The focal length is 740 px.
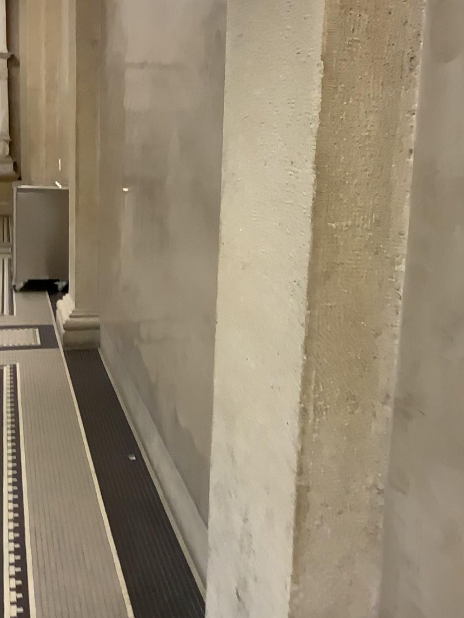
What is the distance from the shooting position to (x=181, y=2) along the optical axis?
2.71 meters

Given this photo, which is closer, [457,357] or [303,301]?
[457,357]

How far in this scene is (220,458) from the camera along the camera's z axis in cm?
172

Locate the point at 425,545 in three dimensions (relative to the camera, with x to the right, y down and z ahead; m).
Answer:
(0.31, 0.38, 1.22)

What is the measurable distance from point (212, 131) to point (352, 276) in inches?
48.9

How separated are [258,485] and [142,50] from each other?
267cm

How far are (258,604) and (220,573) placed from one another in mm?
260

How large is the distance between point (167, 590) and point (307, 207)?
1.78m

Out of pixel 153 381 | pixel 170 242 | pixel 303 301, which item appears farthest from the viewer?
pixel 153 381

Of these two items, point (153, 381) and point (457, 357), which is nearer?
point (457, 357)

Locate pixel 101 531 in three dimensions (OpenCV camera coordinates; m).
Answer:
(-0.50, 0.86, 2.93)

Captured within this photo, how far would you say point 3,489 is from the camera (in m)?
3.24

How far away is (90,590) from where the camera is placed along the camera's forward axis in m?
2.56

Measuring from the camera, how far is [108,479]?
11.0ft

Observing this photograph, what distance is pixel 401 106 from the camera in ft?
3.94

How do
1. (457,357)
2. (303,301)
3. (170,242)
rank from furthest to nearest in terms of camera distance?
1. (170,242)
2. (303,301)
3. (457,357)

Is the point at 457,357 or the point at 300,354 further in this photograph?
the point at 300,354

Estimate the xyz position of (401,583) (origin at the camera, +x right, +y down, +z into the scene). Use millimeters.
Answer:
(288, 466, 1296)

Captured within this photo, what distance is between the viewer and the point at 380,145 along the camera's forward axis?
121cm

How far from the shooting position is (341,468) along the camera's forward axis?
1319mm

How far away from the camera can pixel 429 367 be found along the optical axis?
120cm

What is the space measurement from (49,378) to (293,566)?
3.58 m

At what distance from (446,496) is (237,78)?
2.95 feet
